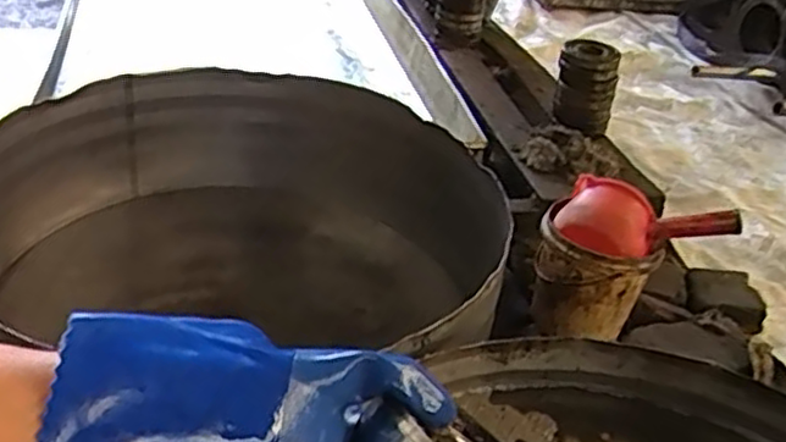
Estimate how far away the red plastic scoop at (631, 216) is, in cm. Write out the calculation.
Endpoints: (572, 189), (741, 232)
Physical size ≈ 25.4 cm
Size in pixels = √((741 - 572)² + (232 - 189)²) = 174 px
Focal length ≈ 780 px
Depth = focal length × physical size / size in pixels = 780 × 25.4 / 174 = 113.9 cm
